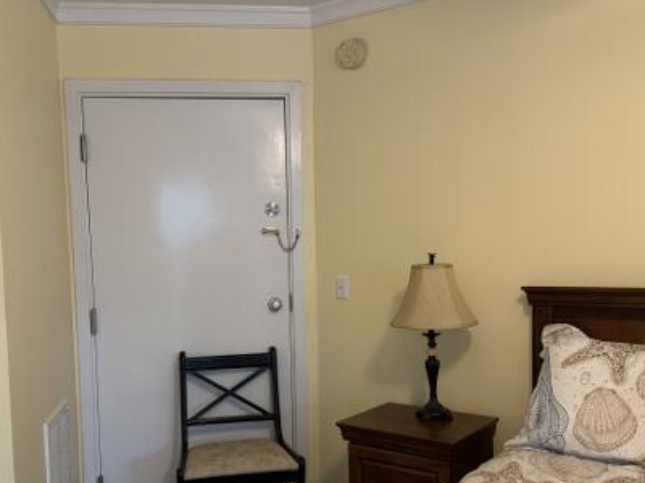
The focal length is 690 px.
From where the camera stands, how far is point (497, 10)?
9.29ft

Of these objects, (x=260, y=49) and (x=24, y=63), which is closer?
(x=24, y=63)

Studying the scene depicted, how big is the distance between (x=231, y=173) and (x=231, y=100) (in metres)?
0.34

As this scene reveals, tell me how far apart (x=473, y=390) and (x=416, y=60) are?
1.43 meters

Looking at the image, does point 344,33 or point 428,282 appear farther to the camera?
point 344,33

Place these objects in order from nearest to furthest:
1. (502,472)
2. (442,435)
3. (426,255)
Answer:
1. (502,472)
2. (442,435)
3. (426,255)

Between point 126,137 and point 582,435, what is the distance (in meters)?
2.30

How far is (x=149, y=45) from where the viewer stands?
3.22 meters

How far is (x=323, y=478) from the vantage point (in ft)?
10.8

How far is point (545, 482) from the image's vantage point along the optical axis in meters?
1.92

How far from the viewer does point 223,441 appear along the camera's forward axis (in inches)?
124

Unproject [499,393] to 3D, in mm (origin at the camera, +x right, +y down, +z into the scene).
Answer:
(724, 626, 2785)

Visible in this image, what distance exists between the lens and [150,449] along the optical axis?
319cm

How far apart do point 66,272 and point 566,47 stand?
2265mm

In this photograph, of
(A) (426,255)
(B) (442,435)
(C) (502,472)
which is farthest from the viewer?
(A) (426,255)

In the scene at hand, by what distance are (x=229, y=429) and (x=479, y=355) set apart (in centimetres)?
125

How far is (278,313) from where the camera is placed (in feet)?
10.8

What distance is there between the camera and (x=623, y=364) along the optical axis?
2162 millimetres

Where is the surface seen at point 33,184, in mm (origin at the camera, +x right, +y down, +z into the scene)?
(-1061, -207, 2527)

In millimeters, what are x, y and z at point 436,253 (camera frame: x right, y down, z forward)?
(490, 55, 2975)

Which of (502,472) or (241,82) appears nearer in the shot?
(502,472)

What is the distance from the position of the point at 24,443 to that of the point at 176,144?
155 cm

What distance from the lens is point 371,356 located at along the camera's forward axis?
3.17m
